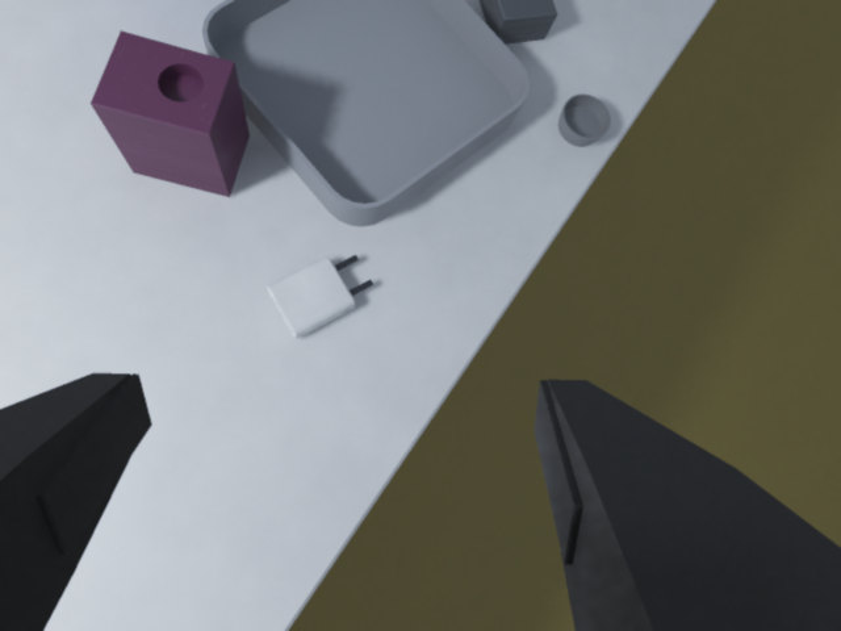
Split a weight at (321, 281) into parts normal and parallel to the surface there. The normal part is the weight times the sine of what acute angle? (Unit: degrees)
90
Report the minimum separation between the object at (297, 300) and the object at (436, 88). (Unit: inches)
0.9
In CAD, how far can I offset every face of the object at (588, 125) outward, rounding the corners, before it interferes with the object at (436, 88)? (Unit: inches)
1.2
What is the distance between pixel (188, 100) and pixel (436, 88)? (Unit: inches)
7.0
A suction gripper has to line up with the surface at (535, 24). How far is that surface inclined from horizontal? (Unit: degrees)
90
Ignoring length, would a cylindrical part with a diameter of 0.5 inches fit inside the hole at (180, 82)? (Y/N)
Y
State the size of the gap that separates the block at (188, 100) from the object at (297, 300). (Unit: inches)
2.7
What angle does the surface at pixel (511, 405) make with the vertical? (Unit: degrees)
90
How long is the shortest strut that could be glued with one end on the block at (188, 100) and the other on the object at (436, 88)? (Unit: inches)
0.3
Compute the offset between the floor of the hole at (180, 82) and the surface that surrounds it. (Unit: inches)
0.4
